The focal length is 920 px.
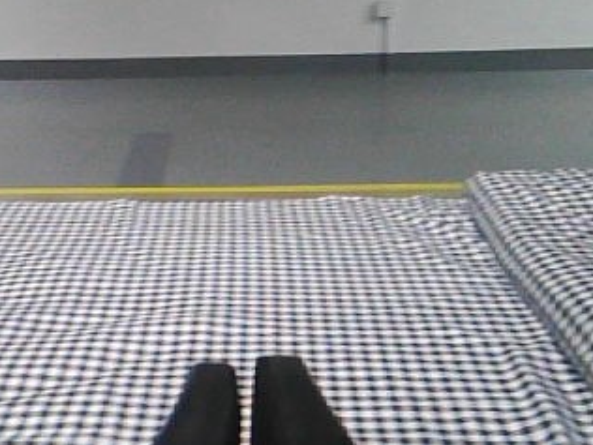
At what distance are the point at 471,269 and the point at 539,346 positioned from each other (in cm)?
23.0

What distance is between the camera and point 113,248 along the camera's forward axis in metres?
1.399

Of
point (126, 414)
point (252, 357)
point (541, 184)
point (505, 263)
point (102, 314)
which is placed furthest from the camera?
point (541, 184)

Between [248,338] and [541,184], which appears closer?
[248,338]

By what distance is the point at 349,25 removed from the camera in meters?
4.712

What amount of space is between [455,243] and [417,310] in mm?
238

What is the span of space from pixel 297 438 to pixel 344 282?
1.193 metres

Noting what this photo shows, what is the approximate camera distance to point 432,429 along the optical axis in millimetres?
953

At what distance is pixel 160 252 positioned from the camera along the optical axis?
139.1 centimetres

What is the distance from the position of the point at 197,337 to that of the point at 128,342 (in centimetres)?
8.4

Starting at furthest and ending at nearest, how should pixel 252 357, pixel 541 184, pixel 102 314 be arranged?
pixel 541 184 > pixel 102 314 > pixel 252 357

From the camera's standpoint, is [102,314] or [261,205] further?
[261,205]

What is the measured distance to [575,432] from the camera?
3.122 feet

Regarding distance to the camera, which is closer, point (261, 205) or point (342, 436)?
point (342, 436)

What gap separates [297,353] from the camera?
3.606 ft

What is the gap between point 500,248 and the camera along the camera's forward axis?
1340mm

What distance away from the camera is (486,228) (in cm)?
140.4

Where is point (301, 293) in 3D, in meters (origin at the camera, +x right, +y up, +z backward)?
(0.007, -0.096, -1.252)

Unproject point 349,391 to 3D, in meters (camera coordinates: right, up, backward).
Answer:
(0.058, -0.184, -1.021)

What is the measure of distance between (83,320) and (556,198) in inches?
28.10

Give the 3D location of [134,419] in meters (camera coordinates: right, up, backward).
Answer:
(-0.169, -0.205, -0.966)

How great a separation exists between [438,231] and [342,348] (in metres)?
0.401

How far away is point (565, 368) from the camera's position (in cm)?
106.0
